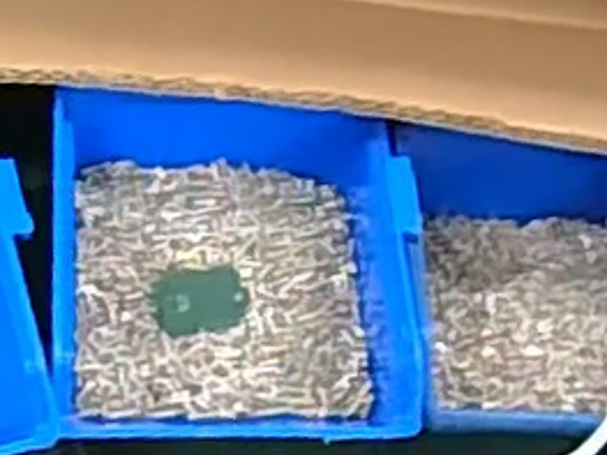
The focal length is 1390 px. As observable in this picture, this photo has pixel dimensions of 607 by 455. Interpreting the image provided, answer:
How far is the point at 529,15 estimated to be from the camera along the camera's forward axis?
0.56m

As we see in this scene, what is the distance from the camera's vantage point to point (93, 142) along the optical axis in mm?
500

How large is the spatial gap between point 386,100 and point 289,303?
0.08 meters

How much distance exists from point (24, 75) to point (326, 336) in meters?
0.14

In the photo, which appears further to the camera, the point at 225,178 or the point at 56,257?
the point at 225,178

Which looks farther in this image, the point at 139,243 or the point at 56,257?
the point at 139,243

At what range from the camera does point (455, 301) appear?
51.9 cm

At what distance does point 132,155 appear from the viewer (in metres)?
0.51

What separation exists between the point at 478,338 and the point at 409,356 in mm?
78

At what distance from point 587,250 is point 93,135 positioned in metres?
0.19

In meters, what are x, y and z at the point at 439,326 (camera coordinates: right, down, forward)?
(0.049, 0.036, 0.509)

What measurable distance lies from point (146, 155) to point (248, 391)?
0.10m

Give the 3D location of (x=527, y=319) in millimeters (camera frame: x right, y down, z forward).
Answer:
(80, 33, 513)

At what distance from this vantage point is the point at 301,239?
1.657 ft

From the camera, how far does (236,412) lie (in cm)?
46.4

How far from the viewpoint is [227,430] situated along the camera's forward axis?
45.9cm

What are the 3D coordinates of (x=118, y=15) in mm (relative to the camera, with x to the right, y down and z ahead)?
(-71, -82, 532)

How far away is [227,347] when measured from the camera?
18.95 inches

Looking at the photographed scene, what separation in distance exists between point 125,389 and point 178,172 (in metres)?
0.09

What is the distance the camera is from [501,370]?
498 millimetres
